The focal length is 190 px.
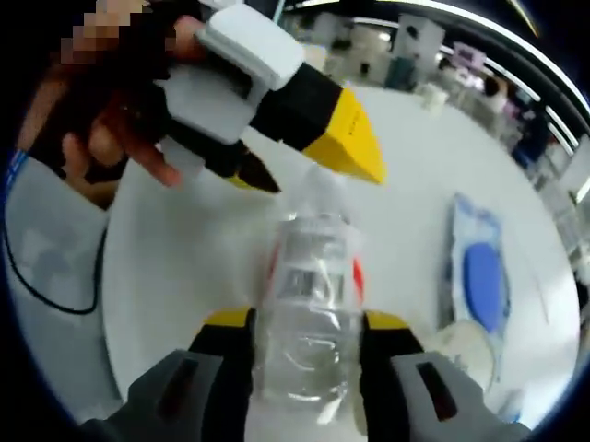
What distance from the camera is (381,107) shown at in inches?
14.01

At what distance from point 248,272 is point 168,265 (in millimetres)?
74

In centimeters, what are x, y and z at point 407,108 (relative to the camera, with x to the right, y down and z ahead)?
(27.2, -30.6, 39.2)

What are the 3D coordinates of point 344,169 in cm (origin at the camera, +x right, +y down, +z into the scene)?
(1.7, -2.4, 8.1)

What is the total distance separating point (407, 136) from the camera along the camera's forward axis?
28.7cm

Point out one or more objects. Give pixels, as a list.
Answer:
- round clear lid (466, 349)
- flat blue-and-white packet (480, 276)

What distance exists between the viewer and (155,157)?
7.5cm

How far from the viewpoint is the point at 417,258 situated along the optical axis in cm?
15.8

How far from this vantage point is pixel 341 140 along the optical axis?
0.063 metres

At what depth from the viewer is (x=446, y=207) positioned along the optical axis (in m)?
0.199

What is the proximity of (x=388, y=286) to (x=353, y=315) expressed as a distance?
0.248ft

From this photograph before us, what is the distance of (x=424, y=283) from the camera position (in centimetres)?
14.5

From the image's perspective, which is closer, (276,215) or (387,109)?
(276,215)

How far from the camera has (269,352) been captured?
70mm

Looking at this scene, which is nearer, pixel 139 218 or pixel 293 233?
pixel 293 233

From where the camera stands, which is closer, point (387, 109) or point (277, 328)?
point (277, 328)

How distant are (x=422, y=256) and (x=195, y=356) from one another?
188mm

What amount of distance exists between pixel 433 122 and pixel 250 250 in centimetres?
51.8
